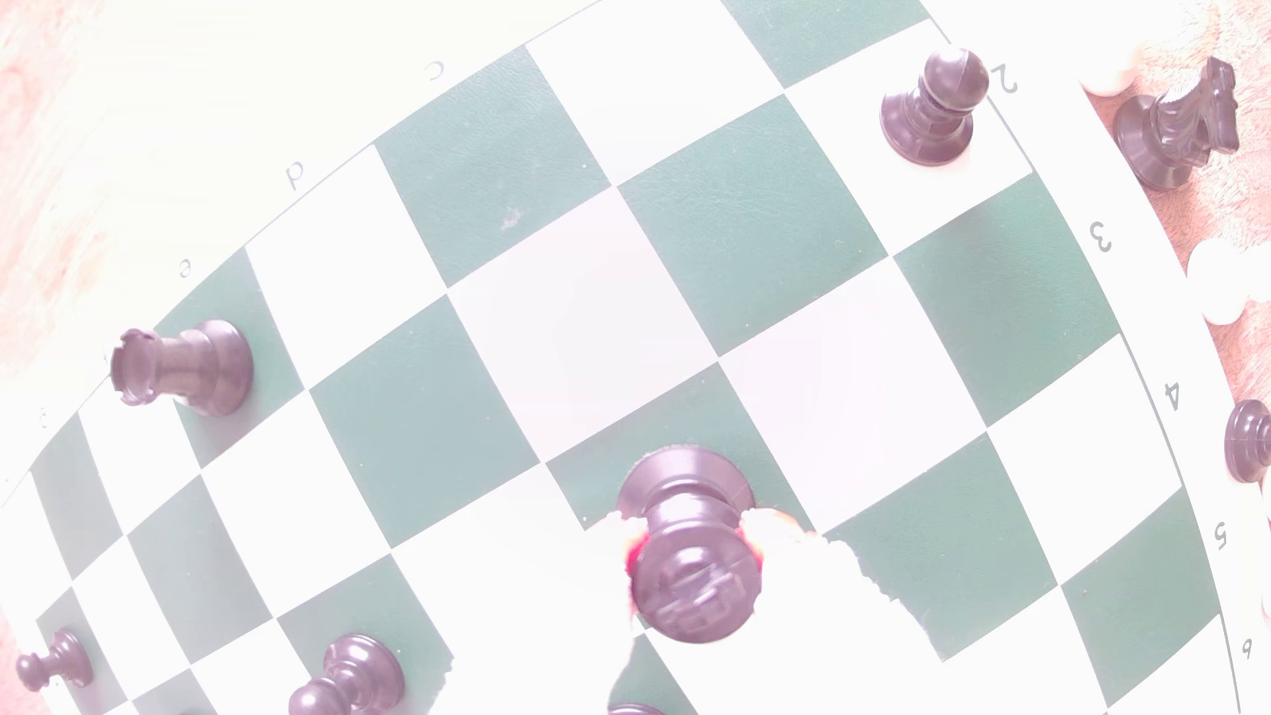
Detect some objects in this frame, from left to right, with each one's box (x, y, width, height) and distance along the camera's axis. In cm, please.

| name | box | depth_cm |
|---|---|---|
| green white chessboard | [0, 0, 1271, 715] | 14.5 |
| black chess pawn | [111, 319, 142, 97] | 14.3 |
| black chess pawn | [880, 46, 110, 120] | 13.5 |
| black chess pawn | [1113, 56, 126, 134] | 12.7 |
| white chess piece | [1187, 238, 84, 87] | 13.8 |
| black chess pawn | [1225, 400, 46, 83] | 13.2 |

